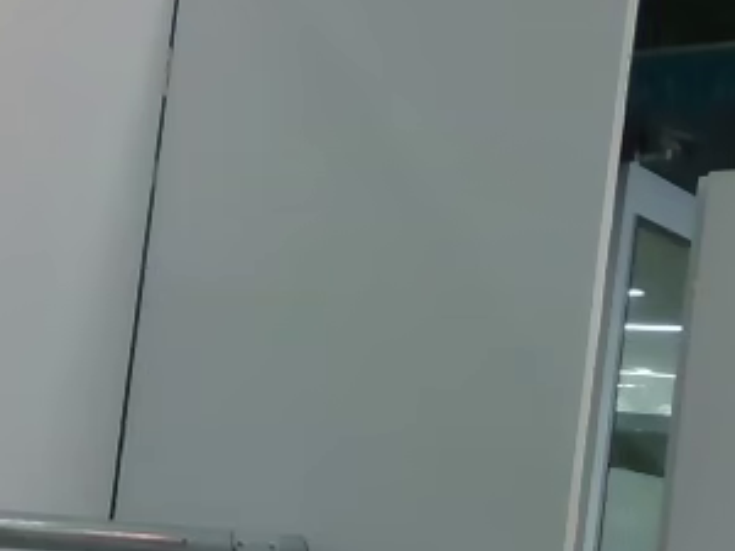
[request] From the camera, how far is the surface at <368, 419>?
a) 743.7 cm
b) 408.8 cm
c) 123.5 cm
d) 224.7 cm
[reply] c)
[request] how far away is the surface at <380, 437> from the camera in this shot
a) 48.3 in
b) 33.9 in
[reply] a)
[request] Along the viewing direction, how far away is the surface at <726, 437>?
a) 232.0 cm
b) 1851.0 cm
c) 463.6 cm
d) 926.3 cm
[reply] a)
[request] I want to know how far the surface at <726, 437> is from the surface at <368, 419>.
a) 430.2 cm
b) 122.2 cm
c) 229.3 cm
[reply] b)
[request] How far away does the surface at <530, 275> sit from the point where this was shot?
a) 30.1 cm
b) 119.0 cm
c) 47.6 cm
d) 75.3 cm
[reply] b)
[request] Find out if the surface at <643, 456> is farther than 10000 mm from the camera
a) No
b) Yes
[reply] a)
